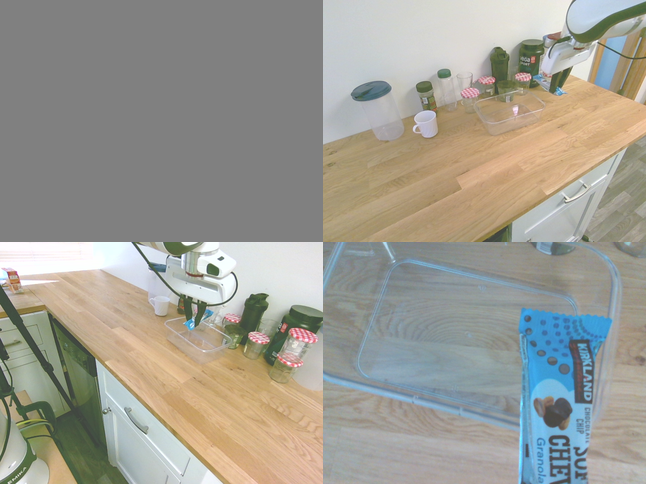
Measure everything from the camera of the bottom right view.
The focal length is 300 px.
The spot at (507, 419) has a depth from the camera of 34.0cm.
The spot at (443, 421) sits 33.9cm from the camera.
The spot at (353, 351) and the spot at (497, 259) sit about 21.1cm from each other.
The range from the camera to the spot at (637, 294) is 38.0cm.
